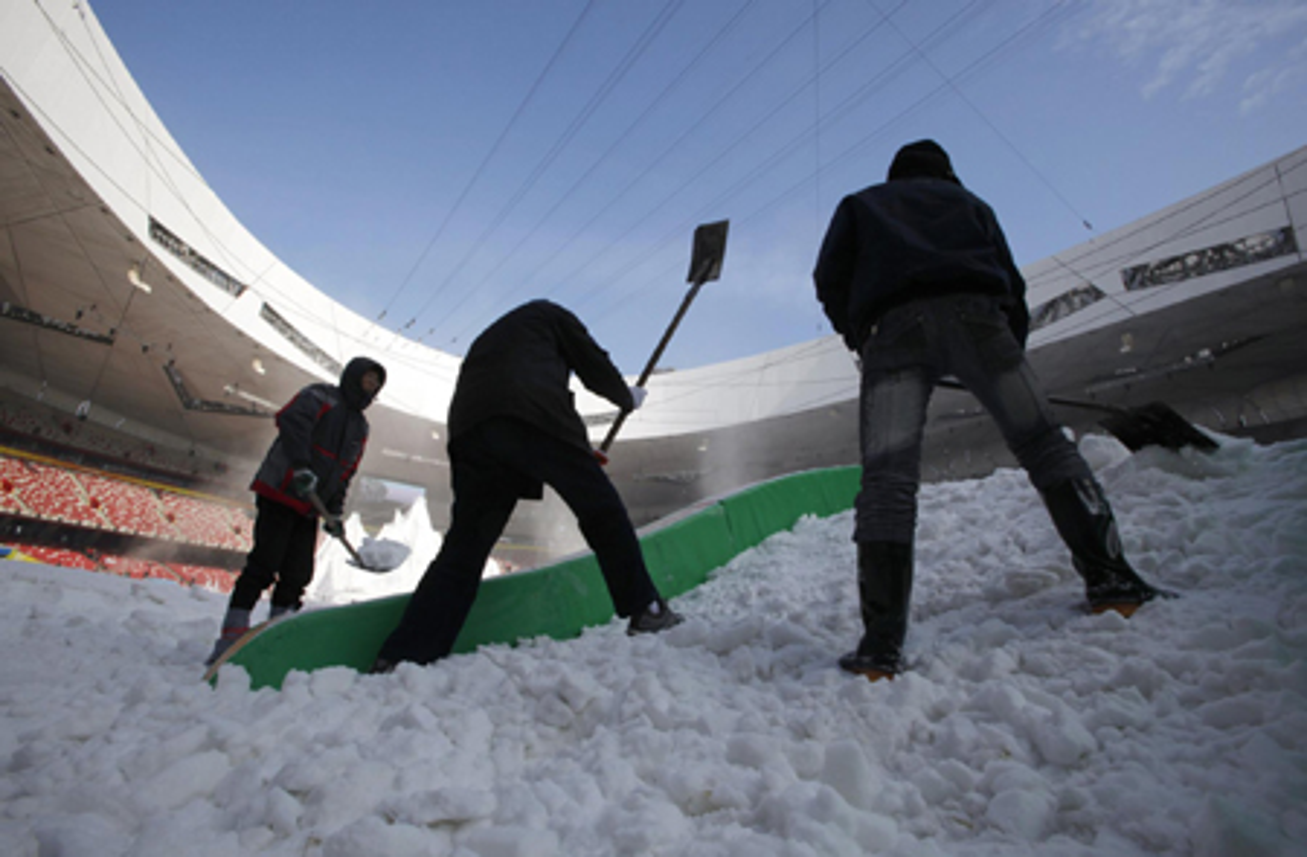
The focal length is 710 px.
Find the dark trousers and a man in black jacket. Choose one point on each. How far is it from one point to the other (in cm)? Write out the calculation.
Dark trousers: pixel (486, 518), depth ≈ 252.6 cm
Man in black jacket: pixel (925, 332), depth ≈ 201.9 cm
Gap in the image plane ≈ 148.1 cm
Depth gap = 252.6 − 201.9 = 50.7 cm
Total distance = √(gap in the image plane² + depth gap²) = √(148.1² + 50.7²) = 156.5 cm
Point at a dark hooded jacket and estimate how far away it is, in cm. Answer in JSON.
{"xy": [913, 248], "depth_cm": 204.8}
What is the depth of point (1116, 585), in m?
1.824
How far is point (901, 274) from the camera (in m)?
2.021
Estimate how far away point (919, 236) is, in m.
2.094
